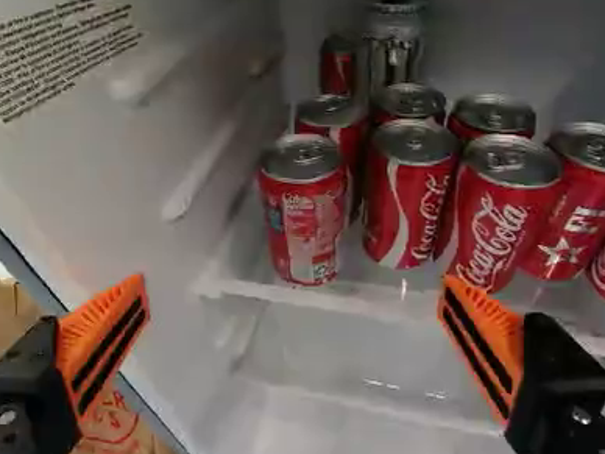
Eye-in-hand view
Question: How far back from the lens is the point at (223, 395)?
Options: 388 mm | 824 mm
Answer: 388 mm

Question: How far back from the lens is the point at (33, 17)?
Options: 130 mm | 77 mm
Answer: 130 mm

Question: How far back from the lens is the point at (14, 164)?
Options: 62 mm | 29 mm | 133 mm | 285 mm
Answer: 133 mm

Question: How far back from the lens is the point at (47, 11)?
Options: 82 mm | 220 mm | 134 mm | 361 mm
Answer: 134 mm

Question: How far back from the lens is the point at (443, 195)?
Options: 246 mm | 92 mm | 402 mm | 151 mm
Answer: 246 mm

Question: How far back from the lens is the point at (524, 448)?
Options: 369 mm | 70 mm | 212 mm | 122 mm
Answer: 122 mm

